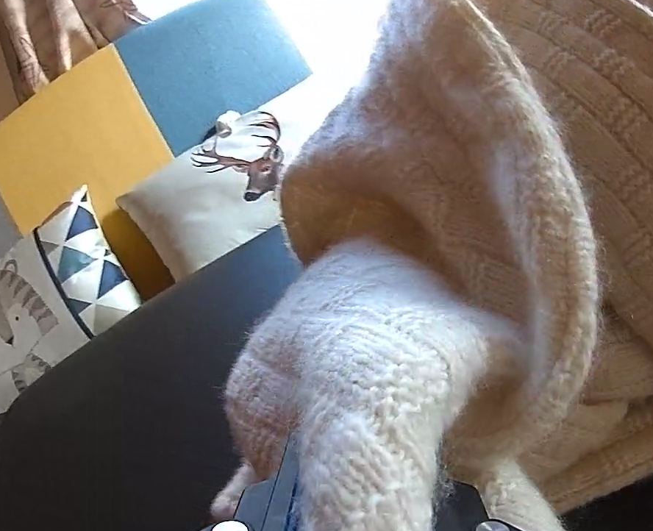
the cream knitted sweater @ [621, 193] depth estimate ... 5.5 inches
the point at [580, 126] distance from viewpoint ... 5.8 inches
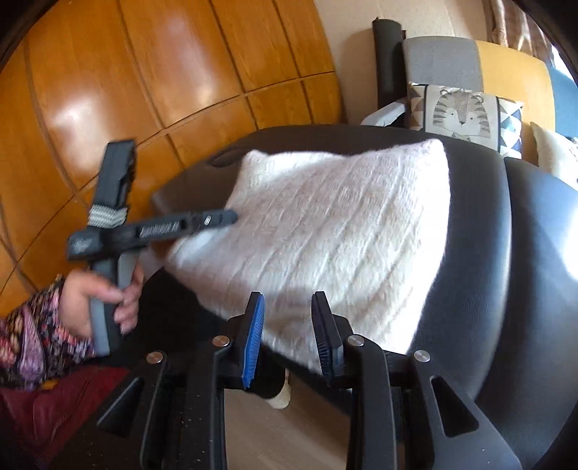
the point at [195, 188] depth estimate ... 19.9 inches
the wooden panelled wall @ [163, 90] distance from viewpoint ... 23.3 inches
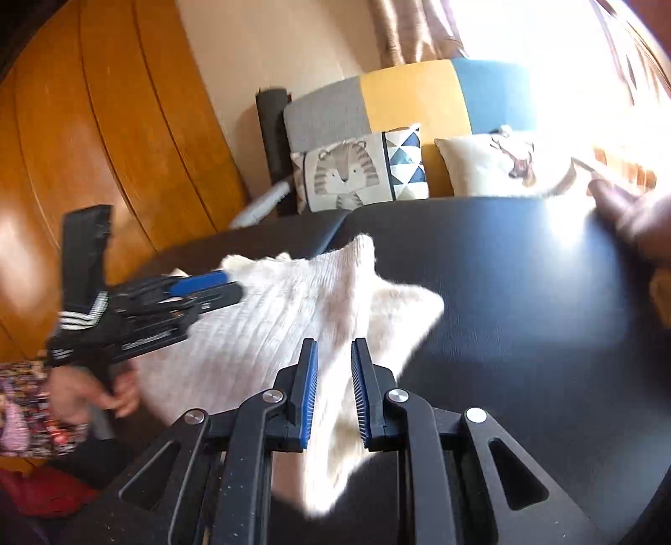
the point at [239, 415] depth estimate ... 2.7 inches
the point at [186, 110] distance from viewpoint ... 40.7 inches
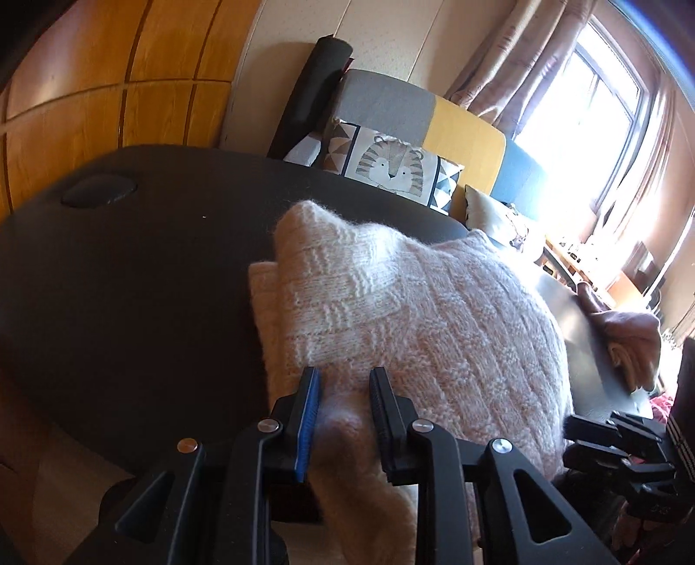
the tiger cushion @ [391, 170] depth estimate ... 33.9 inches
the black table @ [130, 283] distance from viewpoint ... 7.1 inches
